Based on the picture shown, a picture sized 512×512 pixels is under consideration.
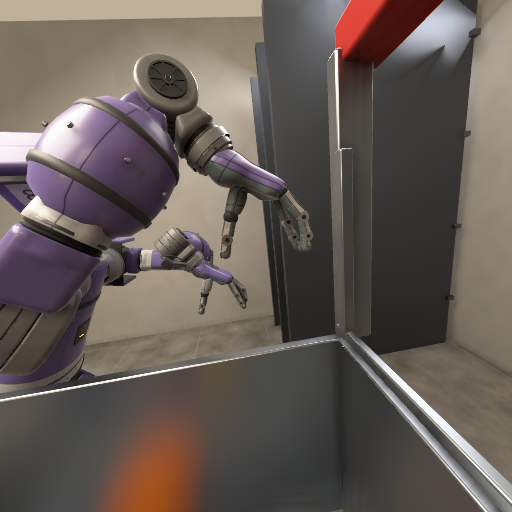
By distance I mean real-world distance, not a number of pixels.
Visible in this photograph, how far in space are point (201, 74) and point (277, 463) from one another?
2.583m

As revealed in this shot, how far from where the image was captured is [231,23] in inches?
71.66

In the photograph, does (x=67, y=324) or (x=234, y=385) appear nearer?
(x=67, y=324)

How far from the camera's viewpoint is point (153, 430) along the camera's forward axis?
352 millimetres

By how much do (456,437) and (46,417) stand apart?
539mm

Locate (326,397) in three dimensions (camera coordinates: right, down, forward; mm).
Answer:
(132, 265, 384)

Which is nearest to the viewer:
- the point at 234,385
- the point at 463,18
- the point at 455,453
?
the point at 455,453

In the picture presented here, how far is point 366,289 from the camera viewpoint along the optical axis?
0.372 m

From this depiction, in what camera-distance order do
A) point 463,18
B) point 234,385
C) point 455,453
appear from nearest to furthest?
point 455,453
point 234,385
point 463,18

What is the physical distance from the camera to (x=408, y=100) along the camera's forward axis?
1.267m

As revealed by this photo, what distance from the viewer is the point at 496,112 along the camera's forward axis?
1239 millimetres

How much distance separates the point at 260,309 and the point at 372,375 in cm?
216.5

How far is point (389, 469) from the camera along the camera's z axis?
0.262 meters

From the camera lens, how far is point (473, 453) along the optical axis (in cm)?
17.5

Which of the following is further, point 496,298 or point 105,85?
point 105,85

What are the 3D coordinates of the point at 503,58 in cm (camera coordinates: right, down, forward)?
(142.3, -113.5, 117.9)

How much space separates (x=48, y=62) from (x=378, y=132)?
2679mm

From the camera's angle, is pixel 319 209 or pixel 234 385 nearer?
pixel 234 385

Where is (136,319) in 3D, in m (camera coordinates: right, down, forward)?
(-1.303, 0.692, 2.238)

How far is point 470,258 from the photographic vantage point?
1480 millimetres

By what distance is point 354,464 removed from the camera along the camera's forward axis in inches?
14.19

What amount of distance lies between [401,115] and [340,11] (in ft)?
2.173

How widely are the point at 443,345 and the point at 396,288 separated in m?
0.675
